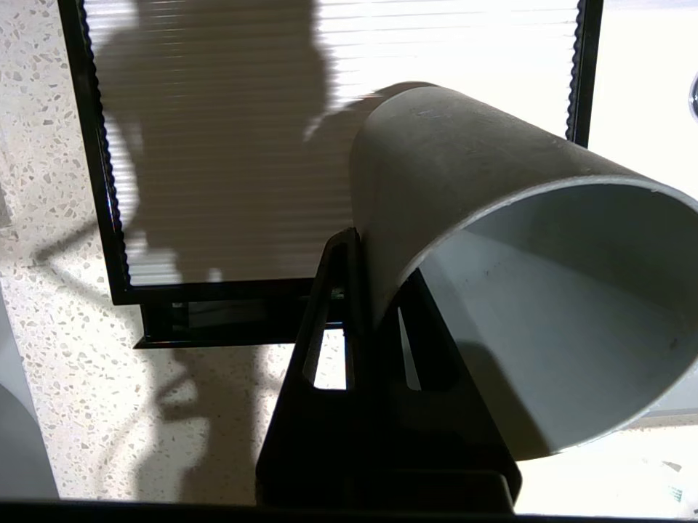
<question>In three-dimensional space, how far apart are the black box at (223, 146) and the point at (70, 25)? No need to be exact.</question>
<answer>roughly 3 inches</answer>
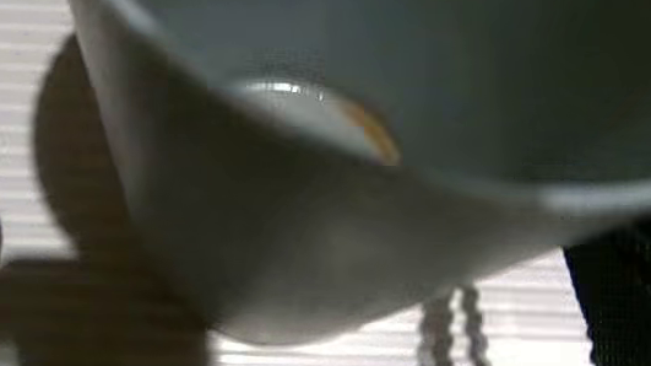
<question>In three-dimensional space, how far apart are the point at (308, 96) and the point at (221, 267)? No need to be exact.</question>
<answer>roughly 3 inches</answer>
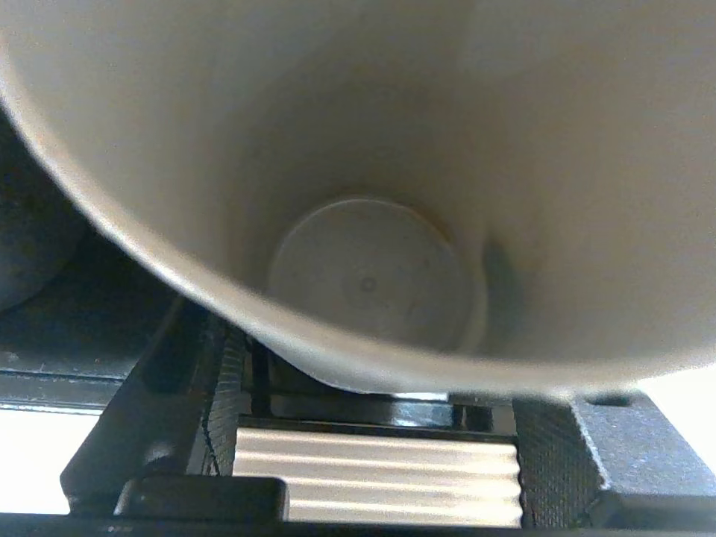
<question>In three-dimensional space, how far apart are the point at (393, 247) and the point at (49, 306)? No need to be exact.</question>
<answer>roughly 4 inches</answer>
